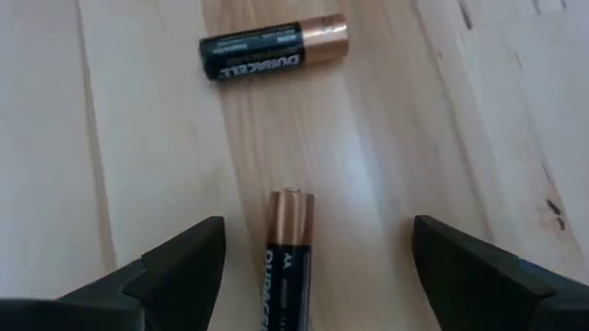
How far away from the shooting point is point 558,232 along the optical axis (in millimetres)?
113

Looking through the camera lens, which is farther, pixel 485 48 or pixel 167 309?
pixel 485 48

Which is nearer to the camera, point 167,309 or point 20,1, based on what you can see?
point 167,309

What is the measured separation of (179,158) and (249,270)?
0.044 meters

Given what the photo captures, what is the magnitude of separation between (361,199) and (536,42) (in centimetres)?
8.6

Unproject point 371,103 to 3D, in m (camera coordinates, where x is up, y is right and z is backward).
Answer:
(0.022, 0.027, -0.119)

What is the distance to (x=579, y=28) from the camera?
12.7 cm

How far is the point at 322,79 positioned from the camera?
12.0 cm

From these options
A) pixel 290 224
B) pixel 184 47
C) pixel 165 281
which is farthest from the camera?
pixel 184 47

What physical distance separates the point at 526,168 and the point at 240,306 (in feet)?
0.348

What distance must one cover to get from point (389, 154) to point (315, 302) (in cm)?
5.4

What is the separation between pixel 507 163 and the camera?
117mm

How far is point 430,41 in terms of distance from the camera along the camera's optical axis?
124 millimetres

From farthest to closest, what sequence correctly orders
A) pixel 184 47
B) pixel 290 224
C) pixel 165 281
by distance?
pixel 184 47
pixel 290 224
pixel 165 281

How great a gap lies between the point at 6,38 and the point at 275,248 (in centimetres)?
12.2

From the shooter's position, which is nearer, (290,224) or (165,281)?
(165,281)

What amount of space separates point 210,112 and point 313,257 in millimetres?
60

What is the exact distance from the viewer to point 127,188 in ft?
0.366

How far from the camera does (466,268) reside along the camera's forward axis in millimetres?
78

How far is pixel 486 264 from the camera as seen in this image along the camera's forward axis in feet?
0.238

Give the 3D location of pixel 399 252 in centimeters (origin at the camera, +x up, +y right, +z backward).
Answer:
(-2.9, 3.4, -11.1)

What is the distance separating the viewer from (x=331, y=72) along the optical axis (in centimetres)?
12.1

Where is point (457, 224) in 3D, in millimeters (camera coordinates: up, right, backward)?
(-20, 54, -113)
